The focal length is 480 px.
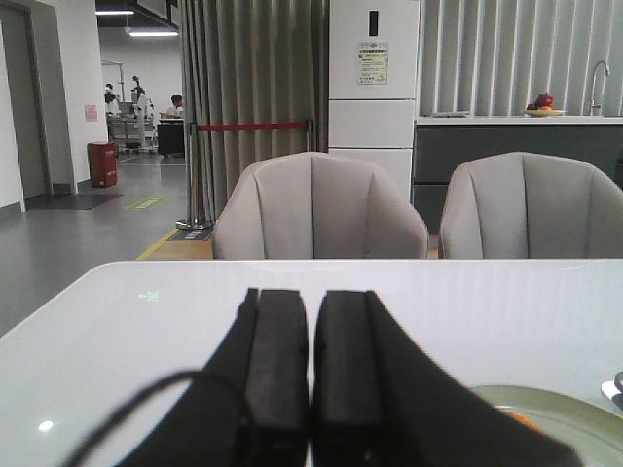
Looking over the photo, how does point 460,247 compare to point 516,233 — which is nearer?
point 460,247

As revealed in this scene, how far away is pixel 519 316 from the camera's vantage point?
65.6 cm

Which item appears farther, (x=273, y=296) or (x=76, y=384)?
(x=76, y=384)

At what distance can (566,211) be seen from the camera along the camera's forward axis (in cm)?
118.4

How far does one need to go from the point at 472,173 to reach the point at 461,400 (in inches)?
47.75

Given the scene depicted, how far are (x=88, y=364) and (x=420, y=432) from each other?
56.7 centimetres

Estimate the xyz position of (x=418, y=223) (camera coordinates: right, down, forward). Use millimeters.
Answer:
(245, 26, 1106)

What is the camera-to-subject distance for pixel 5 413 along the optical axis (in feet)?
1.500

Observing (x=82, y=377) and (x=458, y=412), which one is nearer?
(x=458, y=412)

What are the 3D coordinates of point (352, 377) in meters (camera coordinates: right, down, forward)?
(0.007, 0.029, 0.084)

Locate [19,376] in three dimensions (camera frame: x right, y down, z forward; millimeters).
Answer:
(-315, 177, 519)

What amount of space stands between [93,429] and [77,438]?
0.015m

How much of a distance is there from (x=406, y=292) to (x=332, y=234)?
1.524ft

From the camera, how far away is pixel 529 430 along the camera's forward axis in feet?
0.211

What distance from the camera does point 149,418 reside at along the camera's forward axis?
0.449 m

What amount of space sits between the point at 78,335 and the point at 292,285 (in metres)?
0.315

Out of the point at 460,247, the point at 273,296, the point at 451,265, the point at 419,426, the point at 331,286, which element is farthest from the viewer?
the point at 460,247

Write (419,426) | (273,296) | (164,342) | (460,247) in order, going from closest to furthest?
(419,426)
(273,296)
(164,342)
(460,247)

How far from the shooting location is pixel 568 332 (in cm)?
60.9

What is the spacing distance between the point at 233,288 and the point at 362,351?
69.5 cm

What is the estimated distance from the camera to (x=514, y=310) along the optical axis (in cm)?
67.4

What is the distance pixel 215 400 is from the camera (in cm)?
7.2

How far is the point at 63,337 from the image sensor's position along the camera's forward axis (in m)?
0.599
